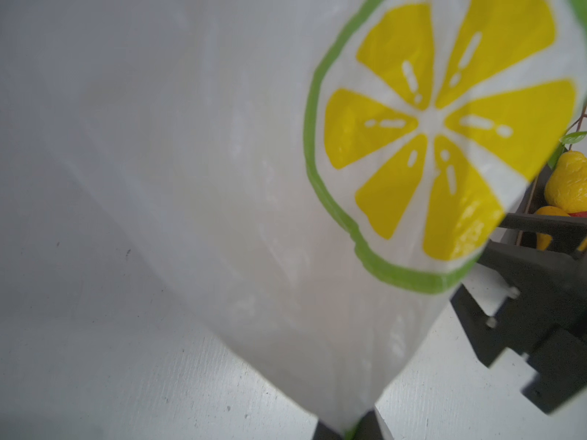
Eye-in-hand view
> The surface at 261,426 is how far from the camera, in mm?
189 mm.
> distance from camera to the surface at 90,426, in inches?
6.9 in.
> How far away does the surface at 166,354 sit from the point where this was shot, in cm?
18.8 cm.
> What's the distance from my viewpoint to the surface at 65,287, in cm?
18.7 cm.
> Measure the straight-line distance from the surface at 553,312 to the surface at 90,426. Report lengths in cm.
27.8 cm.
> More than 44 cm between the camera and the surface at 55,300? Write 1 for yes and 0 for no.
0
